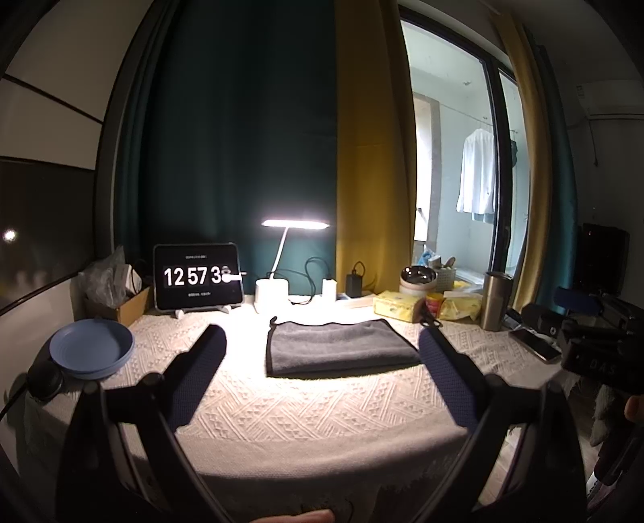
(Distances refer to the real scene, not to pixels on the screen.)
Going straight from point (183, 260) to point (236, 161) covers 311 mm.
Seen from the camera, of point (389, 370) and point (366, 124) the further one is point (366, 124).
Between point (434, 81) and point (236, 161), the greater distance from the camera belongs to point (434, 81).
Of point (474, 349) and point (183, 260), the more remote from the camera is point (183, 260).
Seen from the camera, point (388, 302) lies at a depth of 646 mm.
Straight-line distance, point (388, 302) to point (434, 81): 2790 mm.
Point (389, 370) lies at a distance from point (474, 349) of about 228 mm.
